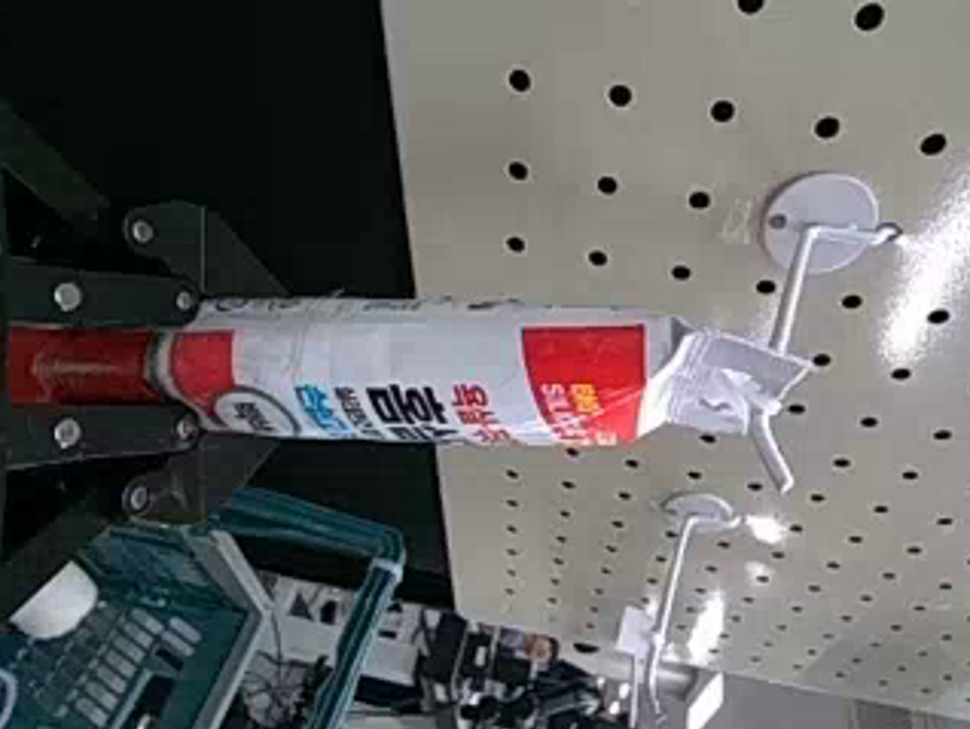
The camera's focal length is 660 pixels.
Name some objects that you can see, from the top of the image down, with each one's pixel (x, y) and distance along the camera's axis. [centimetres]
- white metal hook: [819, 224]; 20.0 cm
- white metal hook: [696, 513]; 32.9 cm

